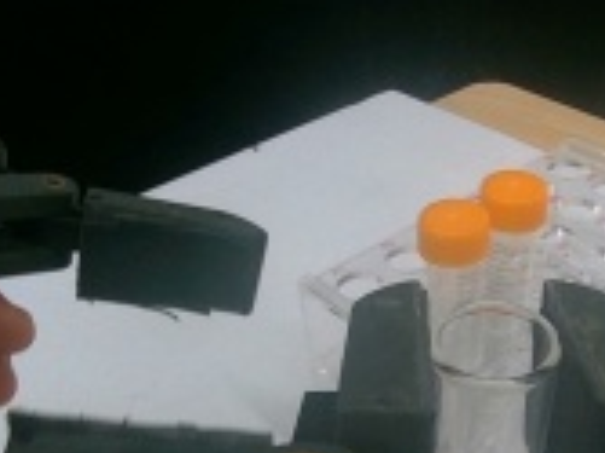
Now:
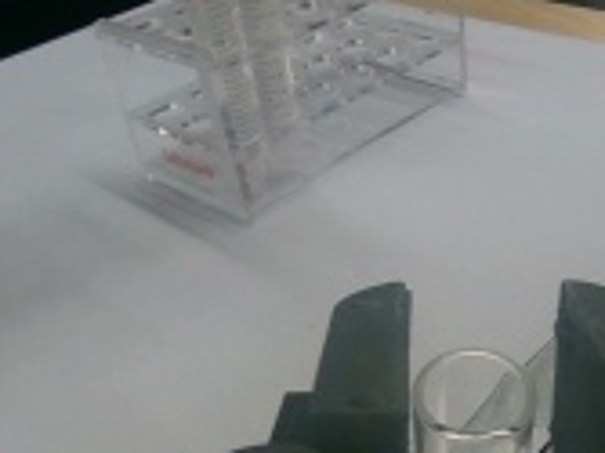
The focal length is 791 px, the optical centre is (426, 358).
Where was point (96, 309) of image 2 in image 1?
out of view
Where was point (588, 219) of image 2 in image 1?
out of view
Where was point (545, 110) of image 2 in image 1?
out of view
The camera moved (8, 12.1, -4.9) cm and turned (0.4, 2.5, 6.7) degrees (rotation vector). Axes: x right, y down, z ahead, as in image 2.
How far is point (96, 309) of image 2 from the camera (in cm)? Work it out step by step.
Same point in image 1: out of view, so can't triangulate
Estimated depth ≈ 30.4 cm
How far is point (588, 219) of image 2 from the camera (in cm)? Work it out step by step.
Same point in image 1: out of view, so can't triangulate
Estimated depth ≈ 32.7 cm
